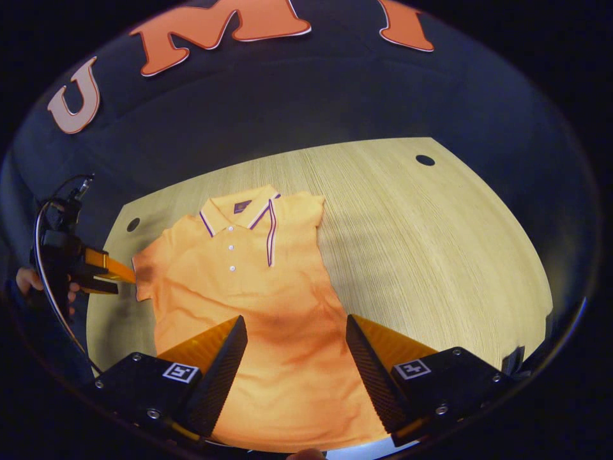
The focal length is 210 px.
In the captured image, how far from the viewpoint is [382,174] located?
1.391ft

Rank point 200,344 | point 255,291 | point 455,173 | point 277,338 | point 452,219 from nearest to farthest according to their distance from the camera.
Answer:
point 200,344 < point 277,338 < point 255,291 < point 452,219 < point 455,173

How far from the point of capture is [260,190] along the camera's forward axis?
16.50 inches

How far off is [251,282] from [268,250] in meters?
0.063

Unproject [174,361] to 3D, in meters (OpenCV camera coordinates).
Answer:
(-0.067, 0.078, 0.068)

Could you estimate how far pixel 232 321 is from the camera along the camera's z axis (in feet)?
0.433

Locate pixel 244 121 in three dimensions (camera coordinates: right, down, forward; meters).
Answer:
(-0.139, -0.294, 0.405)

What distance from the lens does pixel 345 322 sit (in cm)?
23.7

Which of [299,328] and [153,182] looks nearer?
[299,328]

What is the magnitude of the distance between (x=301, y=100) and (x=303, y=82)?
56mm

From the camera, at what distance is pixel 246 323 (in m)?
0.248

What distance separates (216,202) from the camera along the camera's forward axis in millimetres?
420

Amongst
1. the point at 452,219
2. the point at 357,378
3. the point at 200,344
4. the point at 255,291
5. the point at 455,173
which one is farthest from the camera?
the point at 455,173

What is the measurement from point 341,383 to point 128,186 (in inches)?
31.26

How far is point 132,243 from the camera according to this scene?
0.388 m

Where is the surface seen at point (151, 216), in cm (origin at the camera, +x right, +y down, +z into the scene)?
(-42.1, -4.7, 44.2)

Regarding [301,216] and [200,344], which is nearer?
[200,344]

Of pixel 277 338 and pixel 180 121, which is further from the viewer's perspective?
pixel 180 121

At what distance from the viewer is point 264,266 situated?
0.304 meters

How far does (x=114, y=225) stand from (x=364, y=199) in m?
0.754

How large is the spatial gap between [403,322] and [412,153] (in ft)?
1.563

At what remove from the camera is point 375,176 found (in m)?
0.423

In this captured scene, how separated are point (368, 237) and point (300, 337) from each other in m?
0.201
